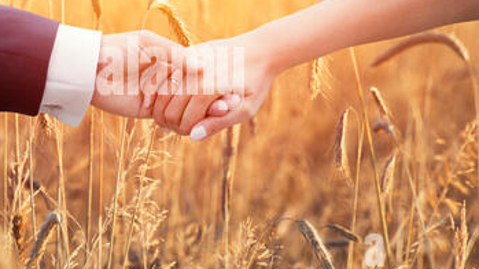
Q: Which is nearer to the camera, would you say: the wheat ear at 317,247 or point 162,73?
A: the wheat ear at 317,247
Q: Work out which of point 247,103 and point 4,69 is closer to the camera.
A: point 4,69
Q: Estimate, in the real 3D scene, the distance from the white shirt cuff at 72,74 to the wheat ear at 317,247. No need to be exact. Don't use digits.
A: thirty-one centimetres
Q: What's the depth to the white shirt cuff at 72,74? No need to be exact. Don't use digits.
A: eighty-five centimetres
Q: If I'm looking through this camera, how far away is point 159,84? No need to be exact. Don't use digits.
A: ninety-four centimetres
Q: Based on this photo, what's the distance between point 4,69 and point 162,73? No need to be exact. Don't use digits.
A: twenty centimetres
